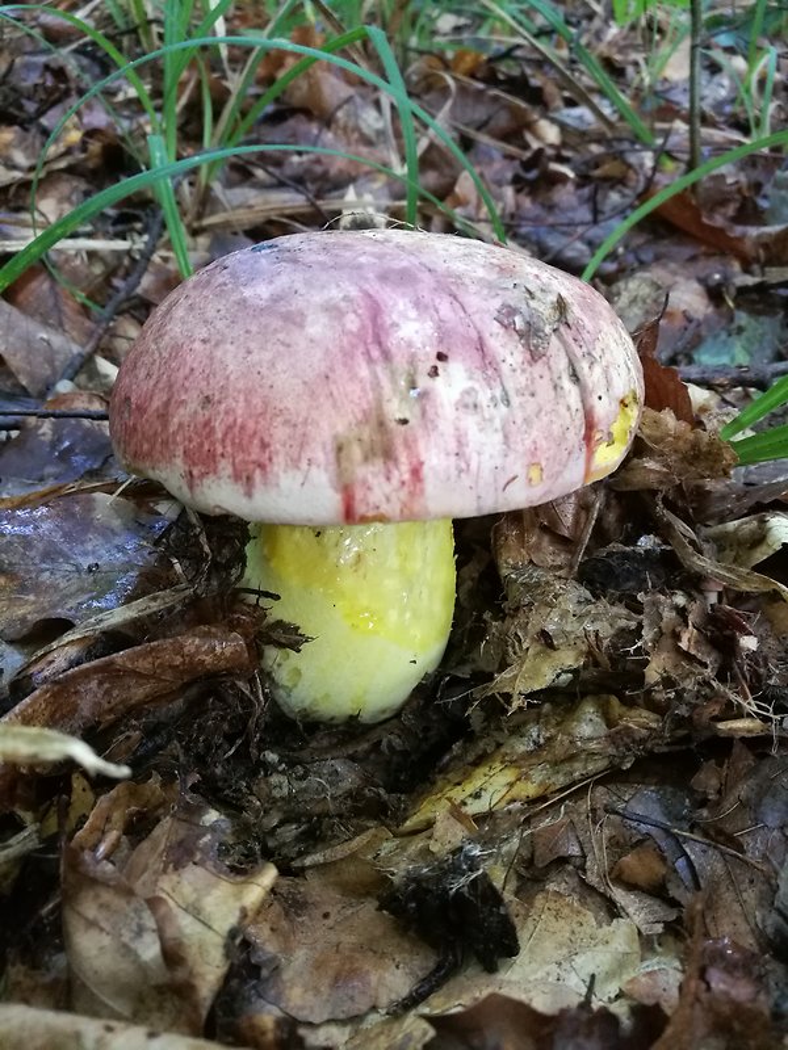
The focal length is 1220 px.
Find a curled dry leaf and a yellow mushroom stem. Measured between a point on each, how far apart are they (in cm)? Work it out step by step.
Curled dry leaf: pixel (541, 759), depth: about 26.6 cm
Yellow mushroom stem: pixel (355, 612), depth: about 26.9 cm
Difference across the image: about 5.2 cm
Depth difference = 26.9 - 26.6 = 0.3 cm
Total distance = sqrt(difference across the image^2 + depth difference^2) = sqrt(5.2^2 + 0.3^2) = 5.2 cm
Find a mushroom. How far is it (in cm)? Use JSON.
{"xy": [371, 431], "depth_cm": 21.9}
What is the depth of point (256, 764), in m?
0.271
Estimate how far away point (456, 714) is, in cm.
28.8
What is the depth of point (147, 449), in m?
0.232
